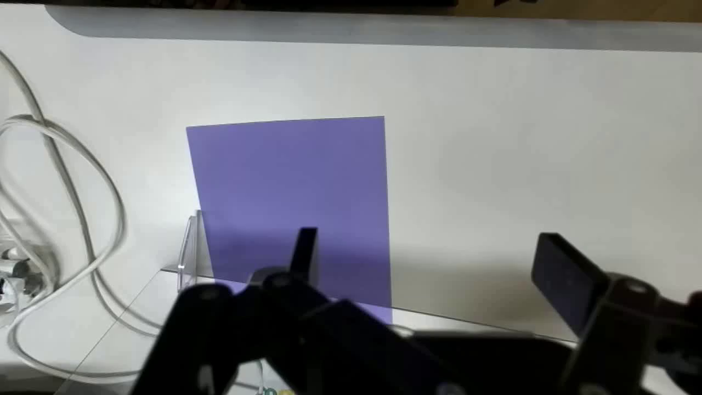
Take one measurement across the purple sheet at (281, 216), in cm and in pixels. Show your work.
True size ≈ 25.9 cm
Endpoints: (204, 220), (387, 212)
Size in pixels = √((387 − 204)² + (220 − 212)²) = 183 px
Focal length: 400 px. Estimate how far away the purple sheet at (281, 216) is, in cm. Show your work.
Distance = focal length × true size / size in pixels = 400 × 25.9 / 183 = 56.6 cm
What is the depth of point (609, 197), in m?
0.561
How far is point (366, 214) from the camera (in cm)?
56.6
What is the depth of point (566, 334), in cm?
63.5
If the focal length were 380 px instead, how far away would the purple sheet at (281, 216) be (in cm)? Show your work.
Distance = focal length × true size / size in pixels = 380 × 25.9 / 183 = 53.8 cm
